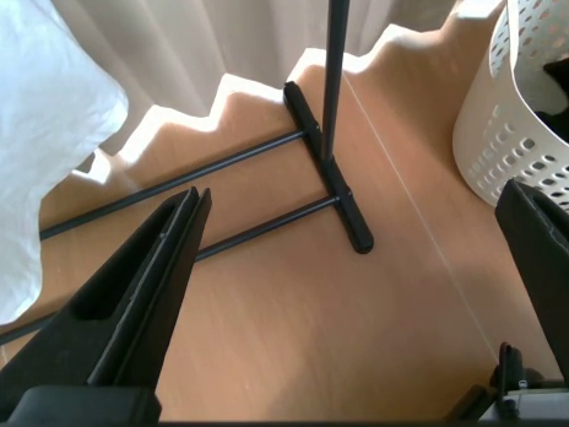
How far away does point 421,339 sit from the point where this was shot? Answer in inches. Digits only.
29.3
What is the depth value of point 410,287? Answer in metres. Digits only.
0.776
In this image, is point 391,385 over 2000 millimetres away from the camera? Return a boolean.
false
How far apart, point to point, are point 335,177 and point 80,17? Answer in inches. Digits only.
19.7
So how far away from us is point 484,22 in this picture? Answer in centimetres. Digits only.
96.3
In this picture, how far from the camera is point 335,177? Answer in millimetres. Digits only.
828
